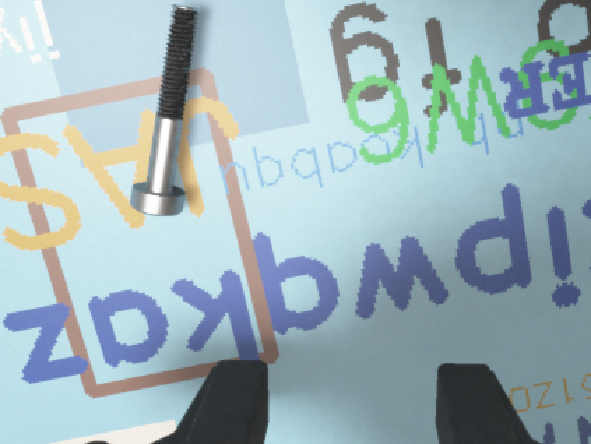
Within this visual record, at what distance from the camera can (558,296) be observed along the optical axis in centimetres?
15.0

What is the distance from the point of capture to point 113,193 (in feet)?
0.481

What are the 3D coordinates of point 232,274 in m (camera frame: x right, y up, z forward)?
(-0.012, -0.010, 0.150)

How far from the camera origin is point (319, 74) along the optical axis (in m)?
0.139

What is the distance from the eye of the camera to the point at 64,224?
0.149 meters

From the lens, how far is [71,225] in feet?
0.488

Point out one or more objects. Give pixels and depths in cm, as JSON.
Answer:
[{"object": "bolt", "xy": [168, 123], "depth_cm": 13.5}]

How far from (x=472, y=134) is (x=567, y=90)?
0.75 inches

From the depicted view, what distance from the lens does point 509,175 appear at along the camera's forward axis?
14.3cm

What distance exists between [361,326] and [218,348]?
0.094ft

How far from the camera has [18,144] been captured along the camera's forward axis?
0.475ft

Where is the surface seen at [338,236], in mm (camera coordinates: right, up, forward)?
(8, -3, 148)

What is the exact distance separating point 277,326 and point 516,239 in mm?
49

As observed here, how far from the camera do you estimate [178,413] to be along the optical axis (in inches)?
6.26
